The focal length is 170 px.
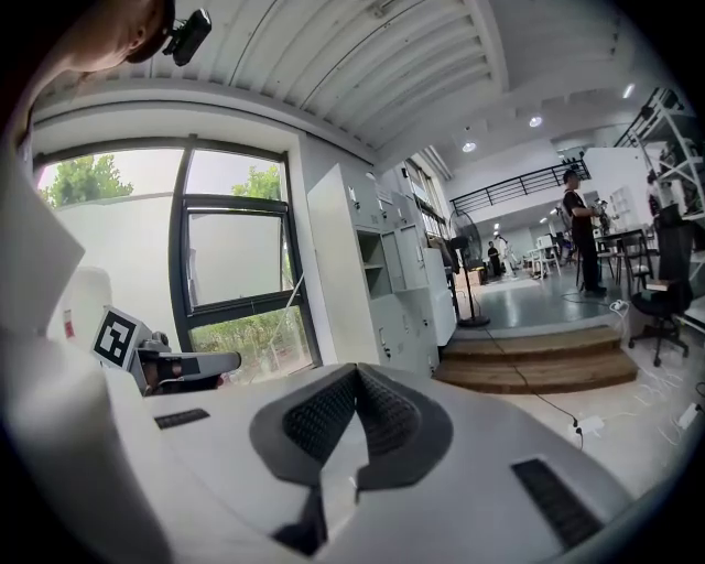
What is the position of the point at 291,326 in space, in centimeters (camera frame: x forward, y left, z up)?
(139.3, 57.5, -39.9)

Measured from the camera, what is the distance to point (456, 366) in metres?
1.361

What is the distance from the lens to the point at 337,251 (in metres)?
1.043

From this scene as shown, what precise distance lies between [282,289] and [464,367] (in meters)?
1.809

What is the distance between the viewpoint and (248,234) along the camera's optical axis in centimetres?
122.3

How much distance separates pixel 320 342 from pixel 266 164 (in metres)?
1.816

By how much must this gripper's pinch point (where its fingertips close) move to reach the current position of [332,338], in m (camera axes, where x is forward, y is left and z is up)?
(1.112, 0.176, -0.381)

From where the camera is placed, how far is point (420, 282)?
3.390ft

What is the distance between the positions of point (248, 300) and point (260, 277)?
0.805 feet

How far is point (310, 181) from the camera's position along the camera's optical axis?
130.4cm

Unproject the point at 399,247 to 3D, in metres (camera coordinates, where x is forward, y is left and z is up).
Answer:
(1.074, -0.287, 0.229)

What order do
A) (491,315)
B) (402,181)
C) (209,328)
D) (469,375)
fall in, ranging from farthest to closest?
(402,181)
(491,315)
(469,375)
(209,328)

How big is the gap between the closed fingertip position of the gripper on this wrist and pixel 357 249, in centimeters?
85.8

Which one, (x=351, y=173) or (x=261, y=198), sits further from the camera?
(x=261, y=198)

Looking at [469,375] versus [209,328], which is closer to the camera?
[209,328]

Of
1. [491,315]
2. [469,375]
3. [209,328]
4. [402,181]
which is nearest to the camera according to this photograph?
[209,328]

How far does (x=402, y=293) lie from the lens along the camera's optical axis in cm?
118.8

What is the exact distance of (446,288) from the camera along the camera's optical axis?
1.804 meters

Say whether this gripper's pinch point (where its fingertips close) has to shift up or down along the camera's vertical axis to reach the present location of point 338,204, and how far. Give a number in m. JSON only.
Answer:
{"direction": "up", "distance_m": 0.542}

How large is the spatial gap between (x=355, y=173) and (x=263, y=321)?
51.92 inches

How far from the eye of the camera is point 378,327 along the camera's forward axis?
0.943m

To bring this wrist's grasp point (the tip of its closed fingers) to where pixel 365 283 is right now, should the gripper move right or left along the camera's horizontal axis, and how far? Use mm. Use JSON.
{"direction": "right", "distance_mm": 57}

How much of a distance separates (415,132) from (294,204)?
1.831 meters

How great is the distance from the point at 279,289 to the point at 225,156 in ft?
4.477

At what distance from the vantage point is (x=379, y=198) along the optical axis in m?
1.207

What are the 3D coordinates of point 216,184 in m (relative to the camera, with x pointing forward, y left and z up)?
(1.030, 1.172, 0.816)

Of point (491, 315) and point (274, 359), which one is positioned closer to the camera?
point (274, 359)
